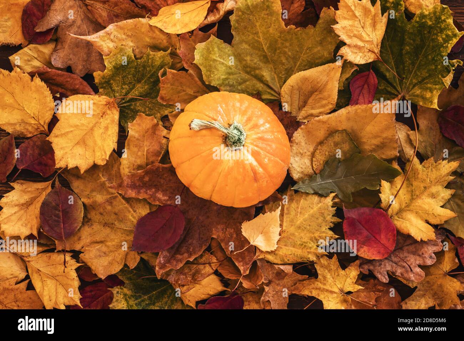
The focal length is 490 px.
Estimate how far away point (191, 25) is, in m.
0.517
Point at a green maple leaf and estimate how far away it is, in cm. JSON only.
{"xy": [134, 82], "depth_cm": 52.4}
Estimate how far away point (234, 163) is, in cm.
48.5
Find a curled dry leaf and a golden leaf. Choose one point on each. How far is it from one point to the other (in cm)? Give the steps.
Curled dry leaf: pixel (405, 258), depth ~ 52.5 cm
Golden leaf: pixel (357, 127), depth ~ 51.6 cm
Difference across the image ~ 15.1 cm
Depth difference = 52.5 - 51.6 = 0.9 cm
Distance = sqrt(difference across the image**2 + depth difference**2) = sqrt(15.1**2 + 0.9**2) = 15.1 cm
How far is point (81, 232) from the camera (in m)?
0.524
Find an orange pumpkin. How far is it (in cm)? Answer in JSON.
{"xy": [229, 149], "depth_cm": 48.4}
